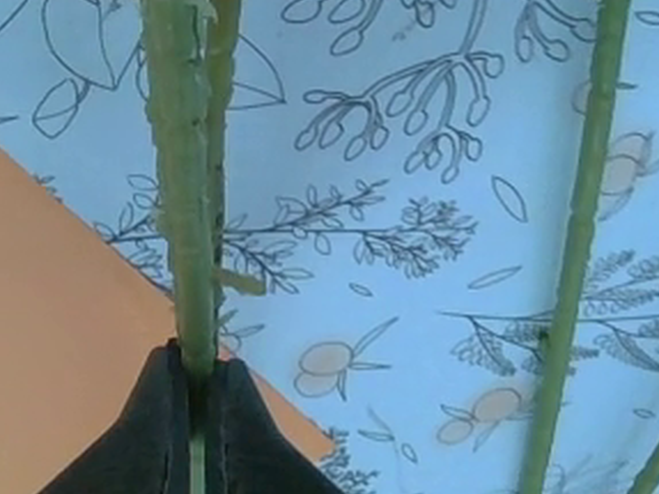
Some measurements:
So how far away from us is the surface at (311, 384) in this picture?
around 187 mm

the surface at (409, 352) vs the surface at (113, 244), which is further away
the surface at (409, 352)

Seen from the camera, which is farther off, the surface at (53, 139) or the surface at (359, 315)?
the surface at (359, 315)

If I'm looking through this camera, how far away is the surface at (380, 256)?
around 173 mm

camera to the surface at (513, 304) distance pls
around 192 mm

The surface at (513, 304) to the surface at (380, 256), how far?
around 36 mm

